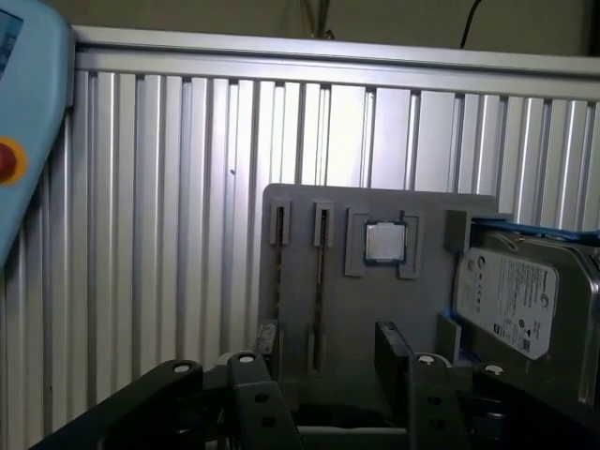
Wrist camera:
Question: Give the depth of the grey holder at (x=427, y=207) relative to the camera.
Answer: 0.321 metres

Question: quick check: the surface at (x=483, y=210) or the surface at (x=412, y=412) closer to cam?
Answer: the surface at (x=412, y=412)

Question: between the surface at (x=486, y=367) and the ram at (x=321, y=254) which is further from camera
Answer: the ram at (x=321, y=254)

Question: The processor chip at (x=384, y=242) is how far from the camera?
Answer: 0.311 metres

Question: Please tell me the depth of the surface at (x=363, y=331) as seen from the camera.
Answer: 0.329 metres

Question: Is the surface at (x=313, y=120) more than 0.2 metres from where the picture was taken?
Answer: yep

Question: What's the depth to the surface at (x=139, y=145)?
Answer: 0.319 metres

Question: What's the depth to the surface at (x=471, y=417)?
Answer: 0.105 metres

